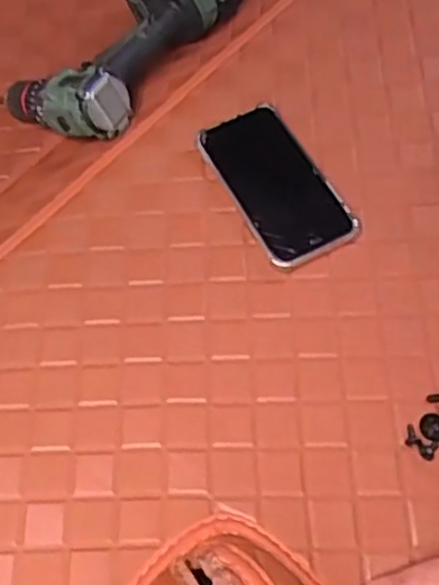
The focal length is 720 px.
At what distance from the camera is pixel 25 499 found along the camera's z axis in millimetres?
505

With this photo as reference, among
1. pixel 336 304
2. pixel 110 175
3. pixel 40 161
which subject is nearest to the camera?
pixel 336 304

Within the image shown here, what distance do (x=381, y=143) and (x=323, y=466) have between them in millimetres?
277

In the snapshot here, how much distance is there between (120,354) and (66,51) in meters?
0.402

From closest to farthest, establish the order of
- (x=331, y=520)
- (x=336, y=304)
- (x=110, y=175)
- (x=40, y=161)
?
(x=331, y=520)
(x=336, y=304)
(x=110, y=175)
(x=40, y=161)

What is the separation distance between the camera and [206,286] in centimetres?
56.9

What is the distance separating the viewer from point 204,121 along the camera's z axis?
63.1 cm

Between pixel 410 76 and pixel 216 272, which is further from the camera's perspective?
pixel 410 76

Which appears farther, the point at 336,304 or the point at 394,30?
the point at 394,30

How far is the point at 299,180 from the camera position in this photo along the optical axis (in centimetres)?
58.8

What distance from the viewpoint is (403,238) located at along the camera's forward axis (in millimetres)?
583

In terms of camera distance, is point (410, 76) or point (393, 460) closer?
point (393, 460)

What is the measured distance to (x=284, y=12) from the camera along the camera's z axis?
2.248 ft

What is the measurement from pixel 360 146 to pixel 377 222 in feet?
0.245

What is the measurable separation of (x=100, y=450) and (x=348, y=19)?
0.455m

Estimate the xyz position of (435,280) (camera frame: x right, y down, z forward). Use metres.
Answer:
(0.164, -0.010, 0.564)

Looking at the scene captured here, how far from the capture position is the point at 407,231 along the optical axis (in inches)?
23.08

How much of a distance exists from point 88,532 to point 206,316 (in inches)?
6.89

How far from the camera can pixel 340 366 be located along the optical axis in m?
0.542

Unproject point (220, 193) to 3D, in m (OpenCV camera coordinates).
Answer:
(0.001, -0.083, 0.603)

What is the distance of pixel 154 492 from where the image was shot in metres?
0.503

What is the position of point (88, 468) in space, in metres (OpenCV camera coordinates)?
(-0.092, 0.123, 0.512)

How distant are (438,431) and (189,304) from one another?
19.9 centimetres
